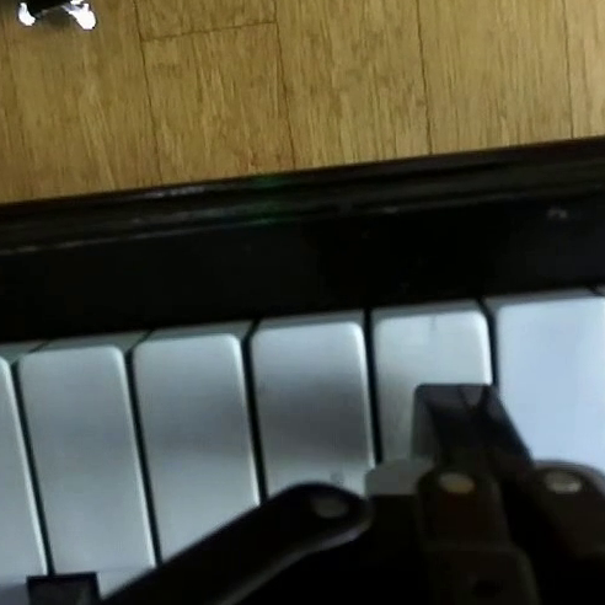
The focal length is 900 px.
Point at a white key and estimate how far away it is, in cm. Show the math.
Position in the image: (189, 376)
Edges: (142, 445), (252, 437)
Apparent span = sqrt((252 - 142)**2 + (445 - 437)**2) = 110 px
Actual span ~ 2.2 cm
Depth = focal length * actual span / apparent span = 900 * 2.2 / 110 = 18.0 cm
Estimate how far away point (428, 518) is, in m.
0.119
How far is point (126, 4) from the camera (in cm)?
89.0
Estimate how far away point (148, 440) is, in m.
0.183
